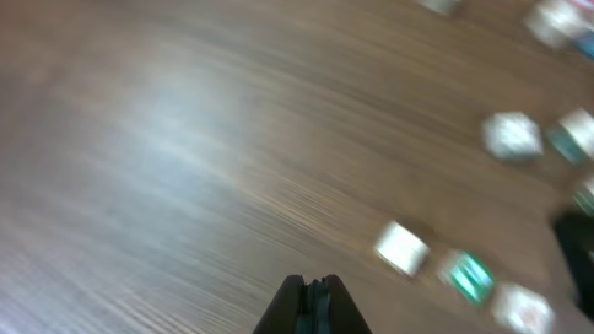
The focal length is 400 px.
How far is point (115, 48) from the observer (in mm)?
430

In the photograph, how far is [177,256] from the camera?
0.38 meters

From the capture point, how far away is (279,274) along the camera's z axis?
1.209 ft

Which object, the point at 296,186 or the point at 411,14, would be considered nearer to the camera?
the point at 296,186

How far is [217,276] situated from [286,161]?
4.91 inches

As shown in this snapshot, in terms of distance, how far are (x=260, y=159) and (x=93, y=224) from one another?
16.7 cm

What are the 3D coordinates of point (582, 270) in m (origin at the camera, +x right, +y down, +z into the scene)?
(0.184, 0.067, 0.247)

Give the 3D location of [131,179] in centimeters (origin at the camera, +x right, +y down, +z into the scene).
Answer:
(-15.9, 1.2, 39.4)

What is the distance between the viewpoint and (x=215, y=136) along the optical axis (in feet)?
1.32

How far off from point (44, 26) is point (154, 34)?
0.12 m

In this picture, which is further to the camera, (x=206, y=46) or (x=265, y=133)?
(x=206, y=46)

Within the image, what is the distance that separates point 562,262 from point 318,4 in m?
0.36

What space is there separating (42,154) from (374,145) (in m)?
0.33

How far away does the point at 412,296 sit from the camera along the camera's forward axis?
361 mm

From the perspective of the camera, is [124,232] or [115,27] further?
[115,27]

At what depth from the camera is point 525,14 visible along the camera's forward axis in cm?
43.3

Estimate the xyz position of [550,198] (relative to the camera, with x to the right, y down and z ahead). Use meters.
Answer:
(0.252, 0.031, 0.380)

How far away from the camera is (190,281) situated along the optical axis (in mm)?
369

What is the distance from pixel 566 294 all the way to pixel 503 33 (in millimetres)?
277

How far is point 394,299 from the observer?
36.1cm

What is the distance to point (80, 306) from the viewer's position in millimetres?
366
